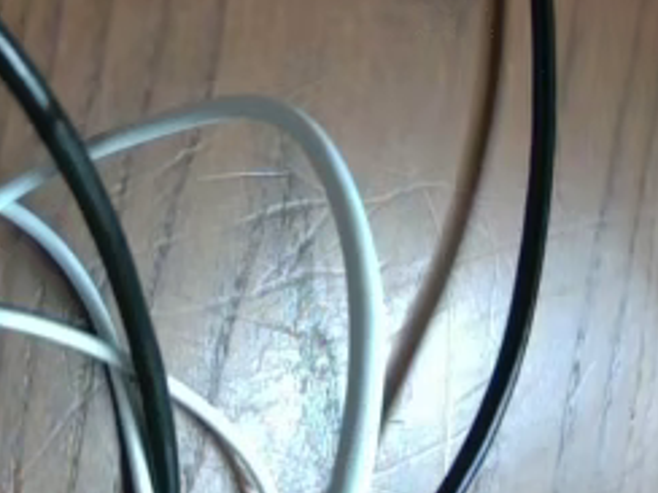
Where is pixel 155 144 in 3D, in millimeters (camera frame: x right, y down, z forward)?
(-30, -17, 148)

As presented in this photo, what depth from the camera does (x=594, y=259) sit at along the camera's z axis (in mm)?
201

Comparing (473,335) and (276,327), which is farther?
(473,335)

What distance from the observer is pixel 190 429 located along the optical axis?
15.1 centimetres

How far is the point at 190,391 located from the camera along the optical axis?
149 mm

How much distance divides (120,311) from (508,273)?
0.287 ft

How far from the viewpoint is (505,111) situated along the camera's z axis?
188mm

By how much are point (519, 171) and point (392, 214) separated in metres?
0.03

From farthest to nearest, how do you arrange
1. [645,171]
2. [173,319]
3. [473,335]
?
[645,171] → [473,335] → [173,319]

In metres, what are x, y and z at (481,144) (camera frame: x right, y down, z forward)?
(0.030, -0.020, 0.184)

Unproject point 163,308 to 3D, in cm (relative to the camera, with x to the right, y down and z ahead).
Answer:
(-2.9, 1.1, 14.9)

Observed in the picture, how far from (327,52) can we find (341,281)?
0.04 metres

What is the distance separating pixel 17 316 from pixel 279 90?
2.43 inches

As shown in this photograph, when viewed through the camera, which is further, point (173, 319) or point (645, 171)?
point (645, 171)

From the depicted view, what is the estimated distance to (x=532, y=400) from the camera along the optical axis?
7.56 inches

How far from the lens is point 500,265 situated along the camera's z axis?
187 millimetres

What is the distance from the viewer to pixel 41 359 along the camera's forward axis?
0.14 metres

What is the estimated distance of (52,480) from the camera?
0.14 m

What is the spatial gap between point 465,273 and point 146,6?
8.2cm

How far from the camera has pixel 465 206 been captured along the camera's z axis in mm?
182

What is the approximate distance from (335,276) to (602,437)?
0.08 meters

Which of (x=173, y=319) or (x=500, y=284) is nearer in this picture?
(x=173, y=319)

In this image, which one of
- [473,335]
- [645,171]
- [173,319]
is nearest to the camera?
[173,319]
